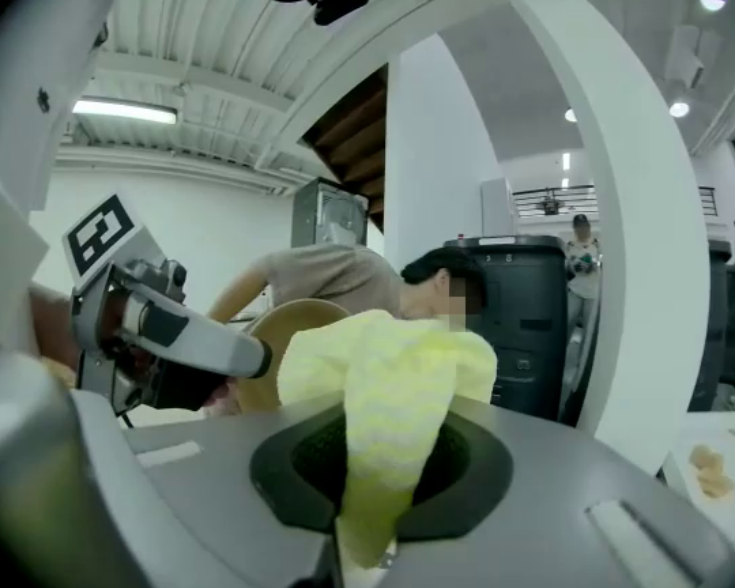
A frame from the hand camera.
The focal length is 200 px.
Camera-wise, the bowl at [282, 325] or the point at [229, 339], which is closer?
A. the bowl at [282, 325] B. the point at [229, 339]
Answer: B. the point at [229, 339]
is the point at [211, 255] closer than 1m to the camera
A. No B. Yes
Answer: A. No
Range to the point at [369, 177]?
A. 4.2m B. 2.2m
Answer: B. 2.2m
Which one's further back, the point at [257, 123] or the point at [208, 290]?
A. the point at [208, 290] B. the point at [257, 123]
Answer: A. the point at [208, 290]
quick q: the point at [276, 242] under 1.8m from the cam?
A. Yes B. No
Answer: B. No
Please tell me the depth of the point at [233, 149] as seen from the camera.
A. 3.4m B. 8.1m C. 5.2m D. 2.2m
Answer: D. 2.2m
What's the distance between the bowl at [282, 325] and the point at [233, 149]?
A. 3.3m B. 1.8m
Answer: A. 3.3m
